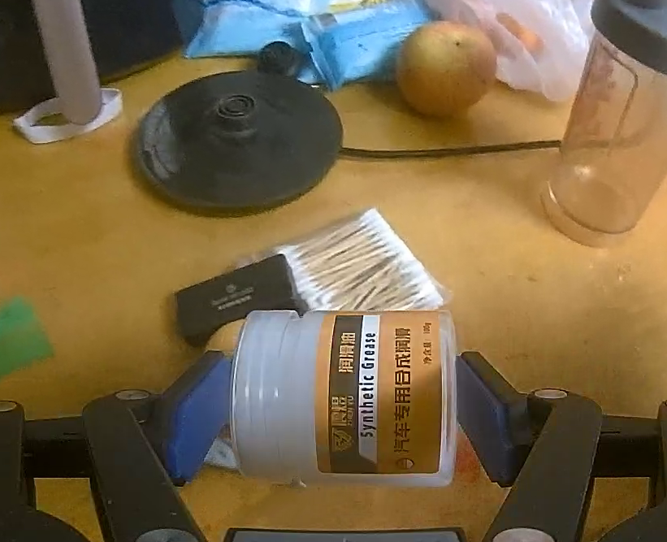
**Question:** Which one is deeper in the image, pixel (319, 4) or pixel (612, 459)?
**Answer:** pixel (319, 4)

**Question:** How far from the round wooden table at pixel (593, 336) is the white grease jar at pixel (349, 405)? Say it as you would aloud.
**Answer:** twenty-four centimetres

**Question:** How far is the white grease jar at pixel (349, 405) from me, looking through this camera? Say it as you would aloud.
**Answer:** fourteen centimetres

**Question:** how far away is pixel (517, 107) from the camera in this shot
Say it as you would aloud.
**Answer:** forty-four centimetres

**Question:** Pixel (214, 116) is it farther from camera than pixel (217, 2)? (Y/N)
**Answer:** N

